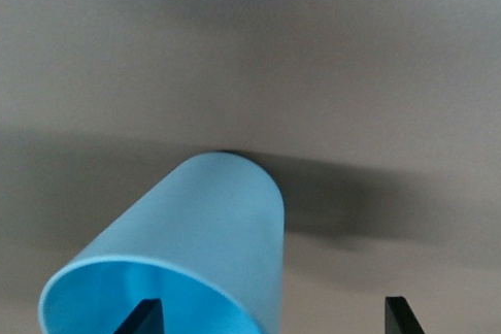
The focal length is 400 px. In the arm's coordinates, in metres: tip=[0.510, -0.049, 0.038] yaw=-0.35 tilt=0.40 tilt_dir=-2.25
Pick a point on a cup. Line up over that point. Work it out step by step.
Cup: at (206, 231)
Spot straight below the gripper: (275, 304)
Offset right in the image ≈ -0.017 m
Offset up in the image ≈ 0.048 m
Image right, in the arm's axes = (cos(yaw), sin(yaw)) = (cos(-0.35), sin(-0.35)) = (0.939, -0.343)
Image up, in the arm's axes = (-sin(yaw), cos(yaw)) = (0.343, 0.939)
Move = offset right * image right + offset up * image up = -0.017 * (0.939, -0.343) + 0.048 * (0.343, 0.939) = (0.001, 0.051) m
Goal = tip + move = (0.510, -0.049) + (0.001, 0.051) = (0.511, 0.002) m
Length of the move = sqrt(0.001^2 + 0.051^2) = 0.051 m
Lined up before the move (within 0.02 m)? 0.051 >= 0.02, so no
